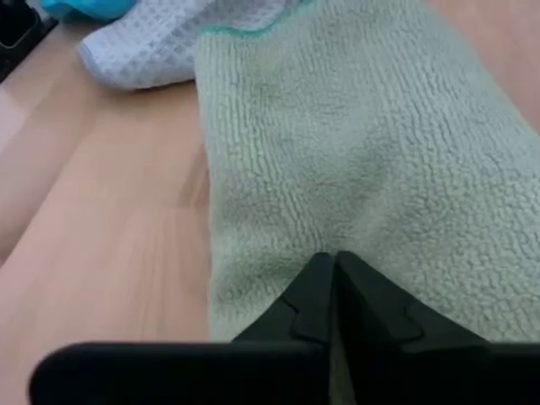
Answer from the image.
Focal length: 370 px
(1) is the surface at x=27, y=277 nearer to camera compared to the surface at x=479, y=205
Answer yes or no.
Solution: No
(2) Estimate the real-world distance between the surface at x=83, y=245 and the surface at x=496, y=199. [centimeters] Answer in a sentence.
Solution: I get 15.6 cm.
(3) Range to the surface at x=443, y=164? [centimeters] Tell me briefly.
Solution: Somewhere near 12.5 cm.
(4) Which is further into the scene, the surface at x=83, y=245 or the surface at x=122, y=327? Answer in a sentence.
Solution: It would be the surface at x=83, y=245.
